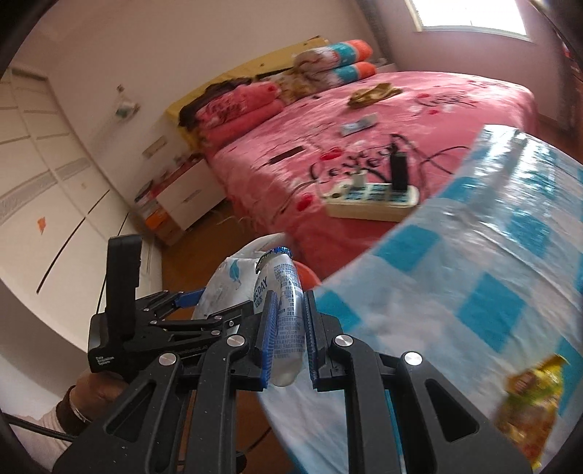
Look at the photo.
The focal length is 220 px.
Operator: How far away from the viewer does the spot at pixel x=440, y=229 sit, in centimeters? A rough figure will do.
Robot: Roughly 19 cm.
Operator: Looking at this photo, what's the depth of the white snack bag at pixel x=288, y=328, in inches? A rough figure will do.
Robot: Approximately 4 in.
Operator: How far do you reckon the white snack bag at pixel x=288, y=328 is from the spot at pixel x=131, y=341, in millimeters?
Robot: I get 126 mm.
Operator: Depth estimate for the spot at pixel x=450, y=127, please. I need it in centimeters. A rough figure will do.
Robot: 49 cm, roughly.
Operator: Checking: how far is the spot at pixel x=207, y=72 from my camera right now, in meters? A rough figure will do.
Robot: That's 1.54 m.
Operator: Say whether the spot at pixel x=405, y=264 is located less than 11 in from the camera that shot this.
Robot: yes
